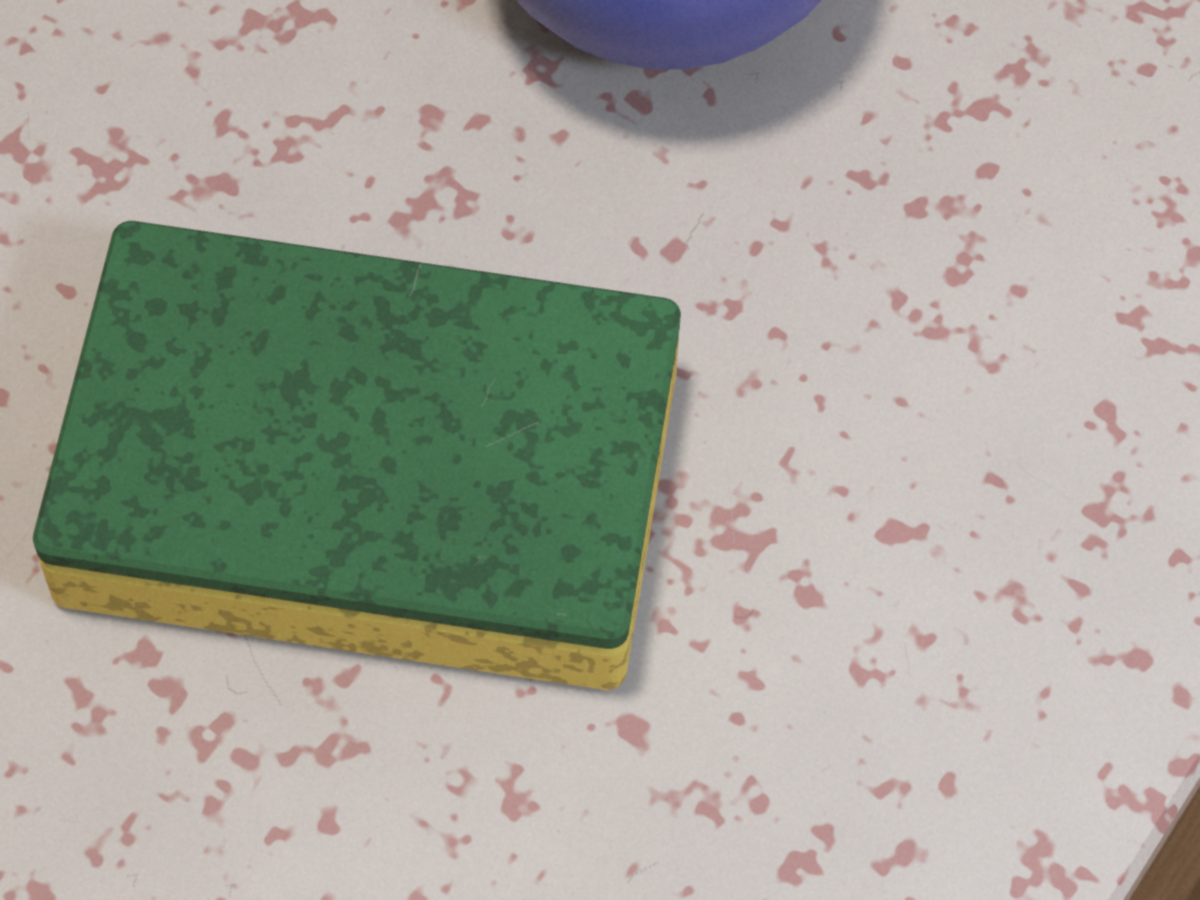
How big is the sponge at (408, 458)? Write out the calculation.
Real size ~ 9.8 cm
Endpoints: (66, 407), (655, 496)
Size in pixels = sqrt((655 - 66)**2 + (496 - 407)**2) = 596 px
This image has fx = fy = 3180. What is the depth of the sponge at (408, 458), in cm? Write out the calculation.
Distance = focal length * real size / size in pixels = 3180 * 9.8 / 596 = 52.3 cm
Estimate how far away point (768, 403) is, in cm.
55.4
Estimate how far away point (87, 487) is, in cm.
51.7
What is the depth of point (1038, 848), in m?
0.518
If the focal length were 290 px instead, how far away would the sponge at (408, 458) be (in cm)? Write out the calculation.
Distance = focal length * real size / size in pixels = 290 * 9.8 / 596 = 4.8 cm
